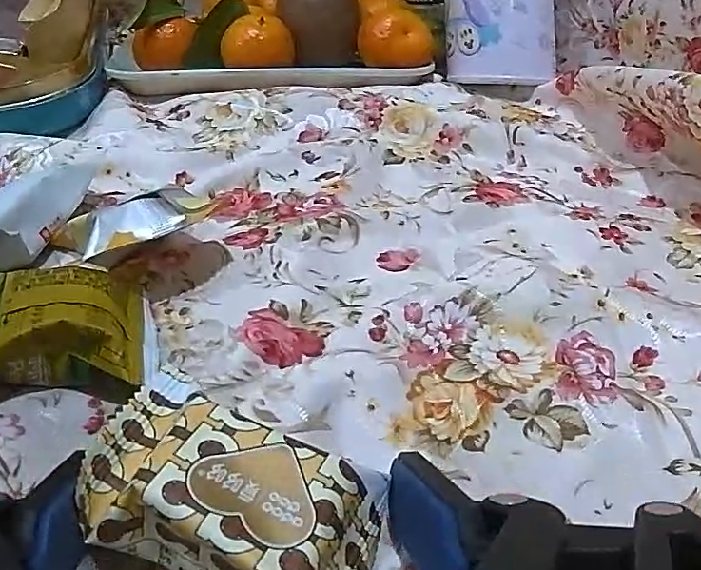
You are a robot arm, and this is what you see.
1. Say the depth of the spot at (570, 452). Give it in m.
0.179 meters.
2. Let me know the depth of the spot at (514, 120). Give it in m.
0.348 meters.
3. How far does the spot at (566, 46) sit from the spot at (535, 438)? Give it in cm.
31.0 centimeters.
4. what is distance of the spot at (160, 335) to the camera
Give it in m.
0.215 meters.
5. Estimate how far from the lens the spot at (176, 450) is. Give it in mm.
126 millimeters.
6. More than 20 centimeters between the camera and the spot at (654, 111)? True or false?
True.
